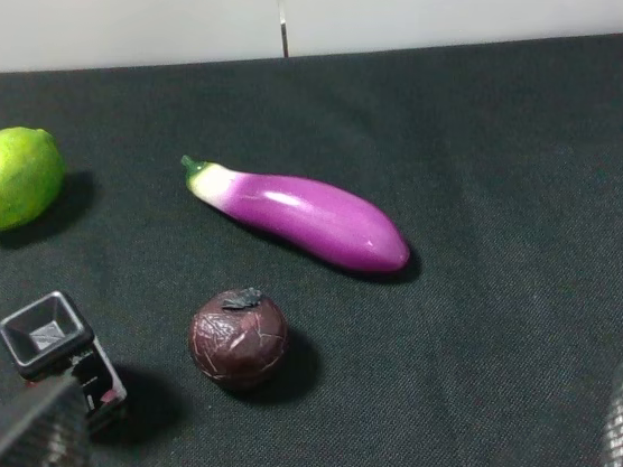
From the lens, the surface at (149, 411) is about 0.413 meters away.
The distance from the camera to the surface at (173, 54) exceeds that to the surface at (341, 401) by 0.262 meters.
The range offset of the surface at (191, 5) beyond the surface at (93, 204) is 0.102 meters.
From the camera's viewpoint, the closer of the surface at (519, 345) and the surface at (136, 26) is the surface at (519, 345).
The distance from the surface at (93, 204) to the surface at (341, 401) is 0.258 meters.
